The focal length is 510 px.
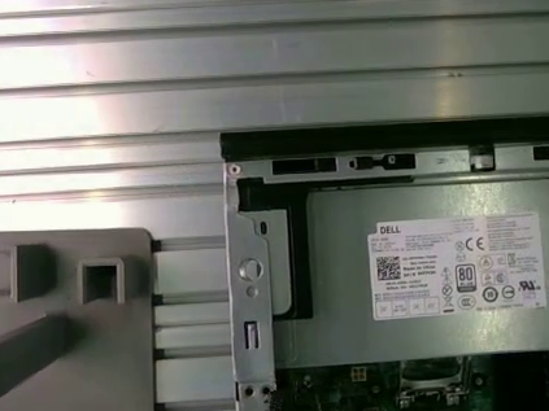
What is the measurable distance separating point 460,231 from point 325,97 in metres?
0.192

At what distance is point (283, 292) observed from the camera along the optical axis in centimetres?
21.1

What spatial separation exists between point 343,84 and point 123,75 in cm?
16.5

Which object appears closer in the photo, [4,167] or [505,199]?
[505,199]

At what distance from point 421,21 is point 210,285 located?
257 millimetres

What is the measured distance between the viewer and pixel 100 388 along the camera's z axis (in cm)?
36.5

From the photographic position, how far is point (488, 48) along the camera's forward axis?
39.7 cm

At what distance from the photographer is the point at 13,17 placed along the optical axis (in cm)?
38.1

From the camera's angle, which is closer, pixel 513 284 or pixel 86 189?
pixel 513 284

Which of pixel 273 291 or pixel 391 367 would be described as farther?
pixel 391 367

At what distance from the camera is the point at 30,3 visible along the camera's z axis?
38.2cm

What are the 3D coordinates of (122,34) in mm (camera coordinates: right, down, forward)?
(-114, -129, 384)

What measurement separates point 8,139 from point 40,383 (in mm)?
181

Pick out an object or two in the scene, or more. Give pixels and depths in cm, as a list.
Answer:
- power supply (434, 270): 22.6 cm
- motherboard (366, 399): 36.1 cm

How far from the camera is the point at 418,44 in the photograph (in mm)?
394

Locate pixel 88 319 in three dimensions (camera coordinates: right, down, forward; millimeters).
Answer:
(-135, 83, 368)

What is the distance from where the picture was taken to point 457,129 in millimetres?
218

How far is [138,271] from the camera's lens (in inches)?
14.55
